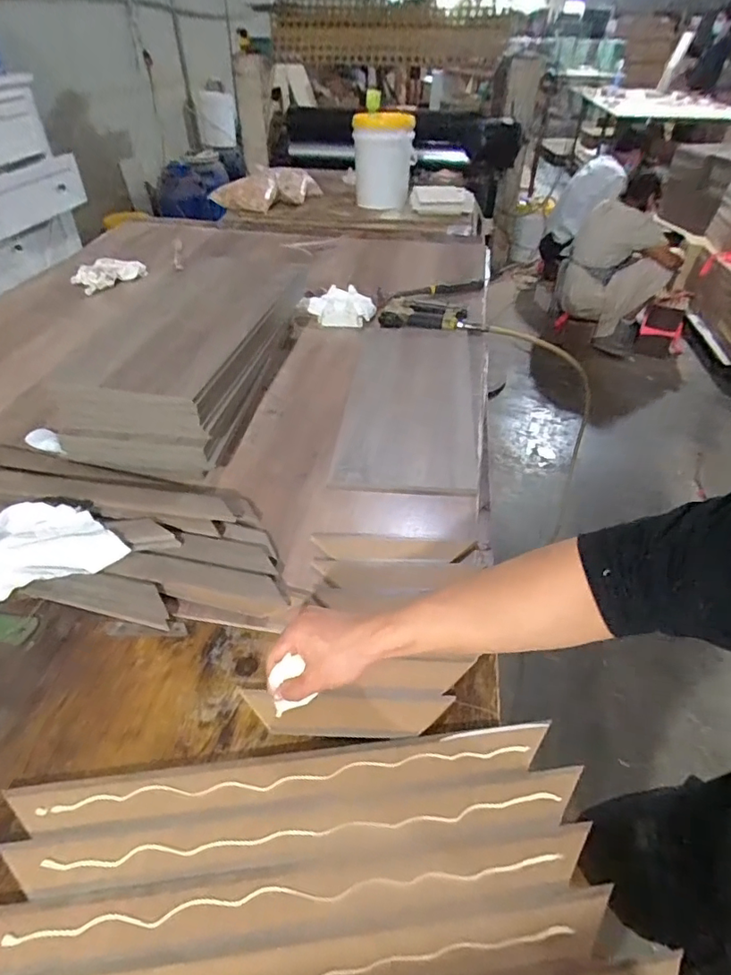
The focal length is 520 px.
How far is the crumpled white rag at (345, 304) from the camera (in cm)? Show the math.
Endpoints: (305, 306), (376, 308)
Actual size ≈ 17.1 cm
Apparent size = √((376 − 305)² + (308 − 306)²) = 71 px
Depth = focal length × actual size / apparent size = 520 × 17.1 / 71 = 125.2 cm
